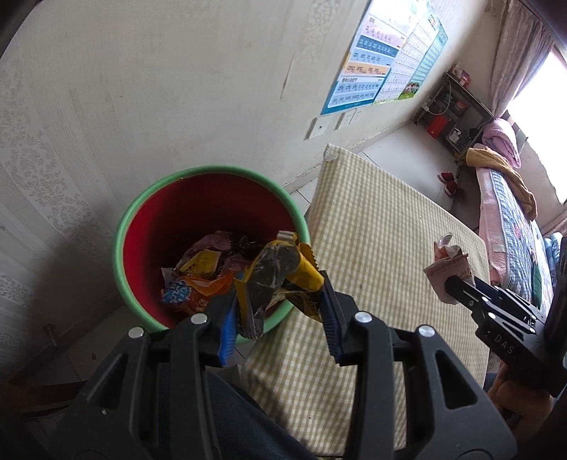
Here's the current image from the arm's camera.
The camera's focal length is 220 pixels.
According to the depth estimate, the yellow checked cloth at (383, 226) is 36 centimetres from the camera.
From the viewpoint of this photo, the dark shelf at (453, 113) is 160 centimetres away.
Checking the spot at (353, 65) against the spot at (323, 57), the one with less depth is the spot at (323, 57).
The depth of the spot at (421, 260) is 34 centimetres.
